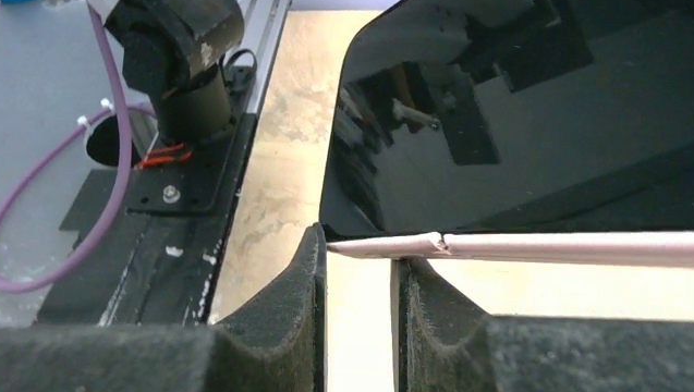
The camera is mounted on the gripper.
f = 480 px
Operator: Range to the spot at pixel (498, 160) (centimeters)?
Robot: approx. 9.1 cm
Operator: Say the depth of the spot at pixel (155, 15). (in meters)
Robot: approx. 0.317 m
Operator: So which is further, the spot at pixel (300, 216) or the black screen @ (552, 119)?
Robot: the spot at pixel (300, 216)
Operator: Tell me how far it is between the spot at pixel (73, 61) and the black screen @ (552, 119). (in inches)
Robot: approx. 22.5 in
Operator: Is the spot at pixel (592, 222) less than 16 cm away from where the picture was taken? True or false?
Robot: true
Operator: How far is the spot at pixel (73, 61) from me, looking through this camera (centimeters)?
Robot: approx. 52.6 cm
